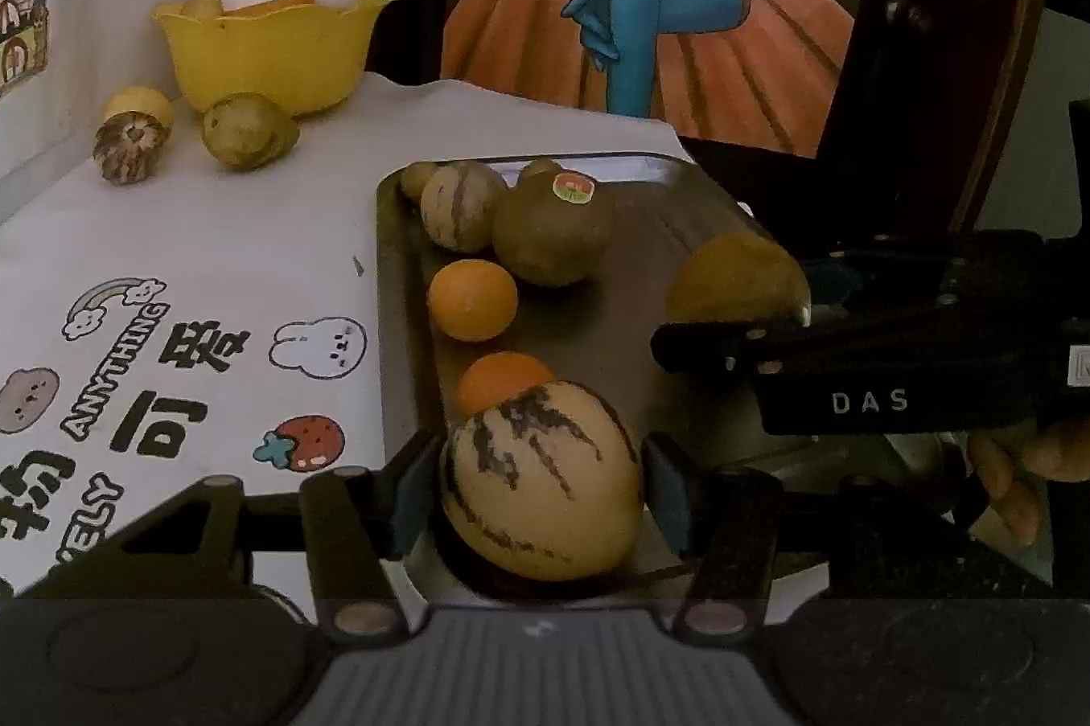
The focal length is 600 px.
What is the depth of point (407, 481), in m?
0.115
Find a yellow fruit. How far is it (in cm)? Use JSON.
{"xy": [470, 293], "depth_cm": 22.8}
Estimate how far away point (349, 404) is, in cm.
20.4
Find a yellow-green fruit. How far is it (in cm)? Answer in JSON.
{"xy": [541, 478], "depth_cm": 13.0}
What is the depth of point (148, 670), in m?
0.041
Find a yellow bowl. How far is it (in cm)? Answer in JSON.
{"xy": [300, 57], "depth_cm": 39.6}
